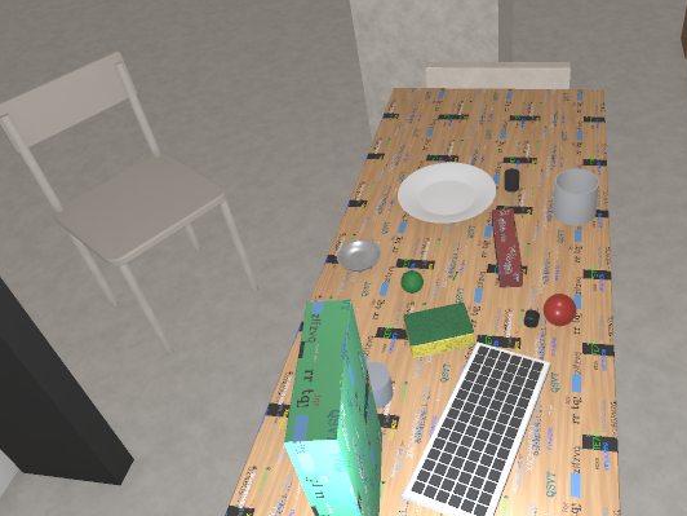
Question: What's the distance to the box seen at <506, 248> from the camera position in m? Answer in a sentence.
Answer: The range from the camera to the box seen at <506, 248> is 1.24 metres.

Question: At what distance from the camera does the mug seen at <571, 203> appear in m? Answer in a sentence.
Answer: By my estimate, the mug seen at <571, 203> is 1.28 metres from the camera.

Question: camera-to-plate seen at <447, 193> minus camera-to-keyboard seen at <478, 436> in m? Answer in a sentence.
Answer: The depth of the plate seen at <447, 193> minus the depth of the keyboard seen at <478, 436> comes out to 0.46 metres.

